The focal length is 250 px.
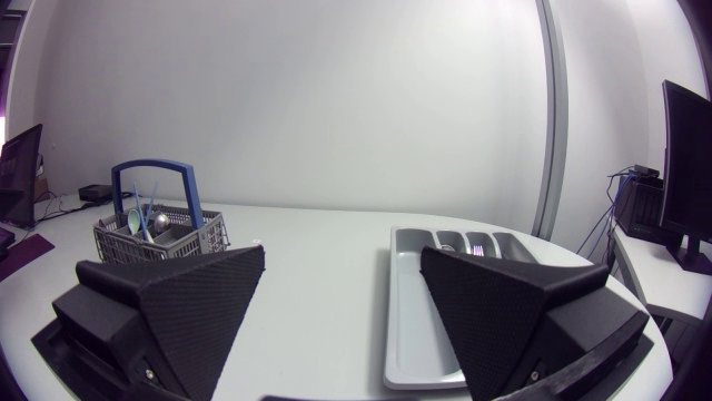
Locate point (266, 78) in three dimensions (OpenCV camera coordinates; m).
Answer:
(-0.257, -0.353, 0.739)

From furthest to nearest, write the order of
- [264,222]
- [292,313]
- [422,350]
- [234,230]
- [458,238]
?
[264,222] > [234,230] > [458,238] > [292,313] > [422,350]

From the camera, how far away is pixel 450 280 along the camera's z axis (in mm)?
78

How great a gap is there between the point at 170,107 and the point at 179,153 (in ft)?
0.607

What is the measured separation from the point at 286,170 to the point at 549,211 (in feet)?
2.700

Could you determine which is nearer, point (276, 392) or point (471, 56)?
point (276, 392)

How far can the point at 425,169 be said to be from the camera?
0.789 m

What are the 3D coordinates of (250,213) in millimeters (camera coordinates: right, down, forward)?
(-292, 79, 740)

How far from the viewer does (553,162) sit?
527mm

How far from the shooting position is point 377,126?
766 millimetres

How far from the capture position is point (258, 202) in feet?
2.740

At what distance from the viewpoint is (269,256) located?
1.608ft

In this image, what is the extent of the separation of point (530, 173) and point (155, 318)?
1.035m

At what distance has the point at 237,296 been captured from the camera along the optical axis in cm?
7.5

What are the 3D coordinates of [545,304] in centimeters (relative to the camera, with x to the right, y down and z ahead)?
(4.2, 2.5, 3.7)

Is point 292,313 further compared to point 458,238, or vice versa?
point 458,238

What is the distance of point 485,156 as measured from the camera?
2.519 feet

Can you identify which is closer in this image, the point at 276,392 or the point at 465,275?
the point at 465,275

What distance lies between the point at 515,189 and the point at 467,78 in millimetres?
437

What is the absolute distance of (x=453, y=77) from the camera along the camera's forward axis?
71.8cm

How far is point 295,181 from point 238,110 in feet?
1.012

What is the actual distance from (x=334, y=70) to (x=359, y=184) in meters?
0.370

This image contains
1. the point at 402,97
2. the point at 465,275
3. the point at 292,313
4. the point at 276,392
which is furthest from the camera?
the point at 402,97
